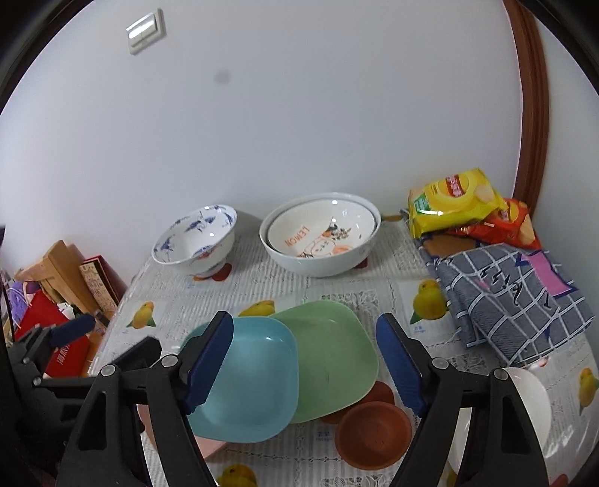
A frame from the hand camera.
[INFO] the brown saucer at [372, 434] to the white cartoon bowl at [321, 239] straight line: 32.3 cm.
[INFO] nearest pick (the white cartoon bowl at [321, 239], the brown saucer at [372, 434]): The brown saucer.
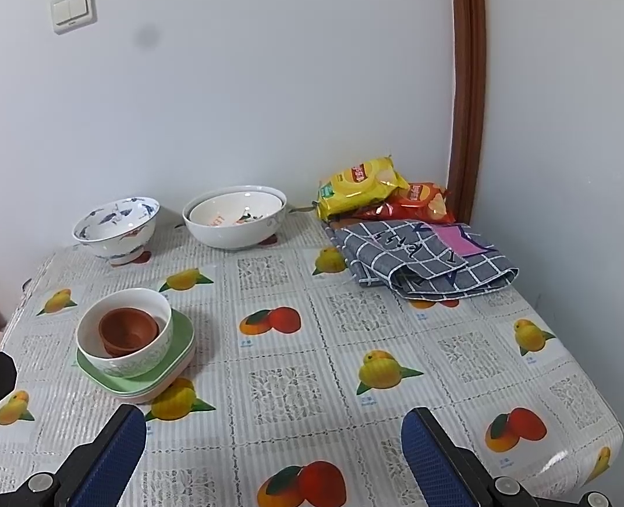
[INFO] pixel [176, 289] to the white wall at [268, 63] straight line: 47.0 cm.
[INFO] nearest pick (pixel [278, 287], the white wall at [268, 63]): Pixel [278, 287].
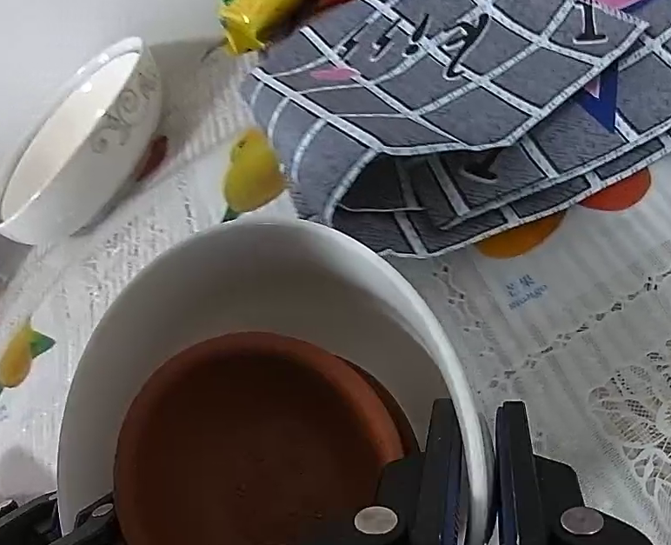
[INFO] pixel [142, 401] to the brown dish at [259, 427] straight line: 3.1 cm.
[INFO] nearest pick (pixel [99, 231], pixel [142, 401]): Pixel [142, 401].
